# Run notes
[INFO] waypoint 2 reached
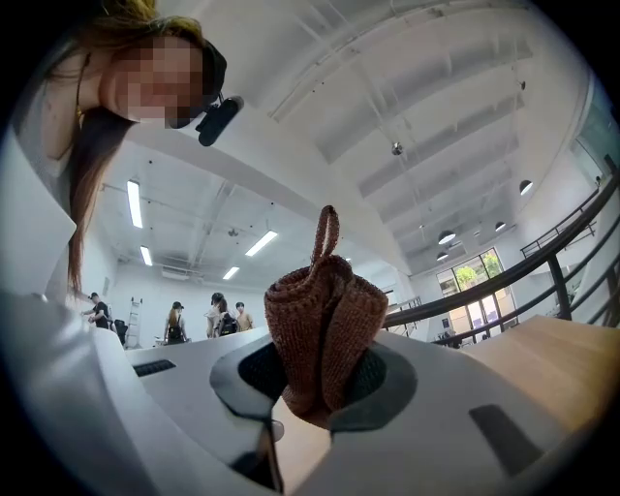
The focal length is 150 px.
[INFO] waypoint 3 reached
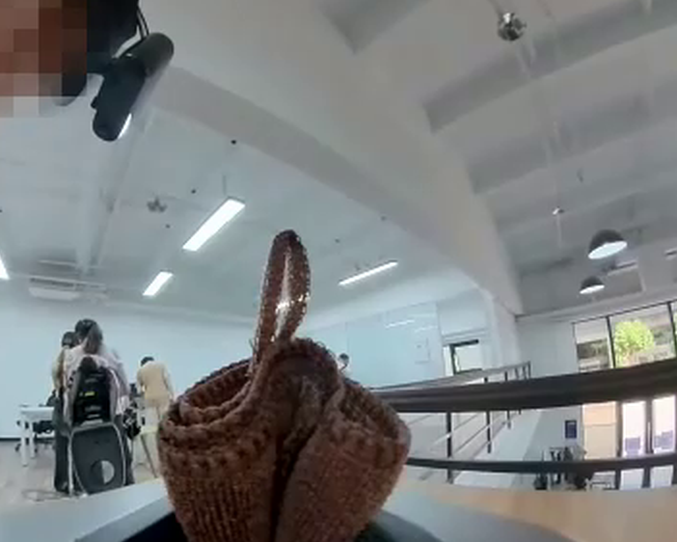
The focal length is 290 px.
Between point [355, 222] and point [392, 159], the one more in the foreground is point [392, 159].
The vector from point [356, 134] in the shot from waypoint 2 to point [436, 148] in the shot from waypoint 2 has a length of 195 cm.
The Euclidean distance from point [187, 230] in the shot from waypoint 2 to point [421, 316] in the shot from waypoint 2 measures 482 cm.
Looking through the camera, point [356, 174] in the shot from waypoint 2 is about 292 cm away.
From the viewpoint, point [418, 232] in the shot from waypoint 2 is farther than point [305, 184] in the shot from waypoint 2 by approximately 320 cm.
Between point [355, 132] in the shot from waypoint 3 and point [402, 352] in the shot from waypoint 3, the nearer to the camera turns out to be point [355, 132] in the shot from waypoint 3.
